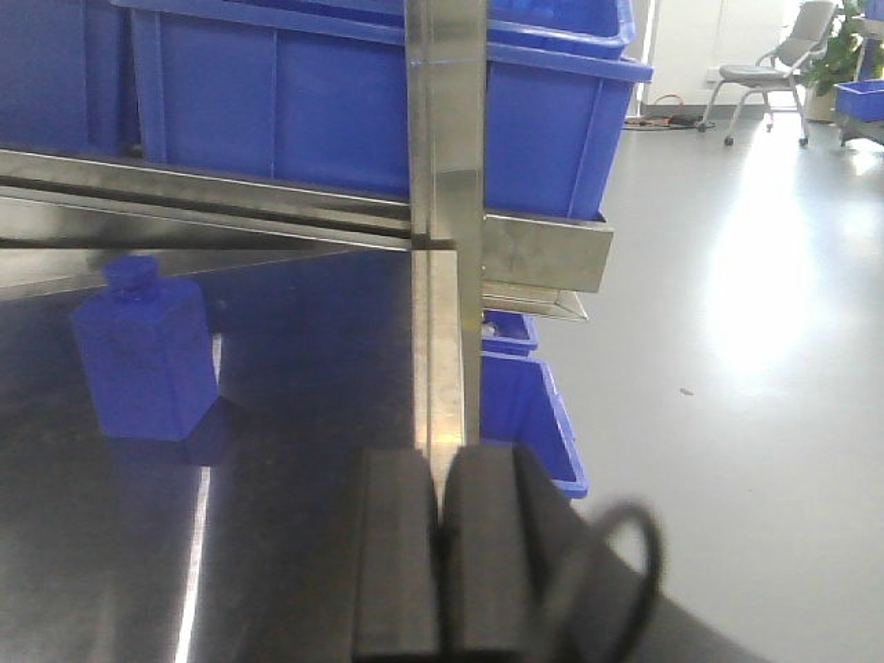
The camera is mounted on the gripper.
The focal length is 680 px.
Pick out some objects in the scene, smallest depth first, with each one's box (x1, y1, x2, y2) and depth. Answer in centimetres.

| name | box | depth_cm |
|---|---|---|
| blue plastic bottle | [72, 256, 218, 441] | 32.3 |
| blue plastic bin | [115, 0, 651, 220] | 61.4 |
| blue plastic bin | [0, 0, 137, 155] | 65.8 |
| blue plastic bin | [481, 352, 588, 499] | 123.3 |

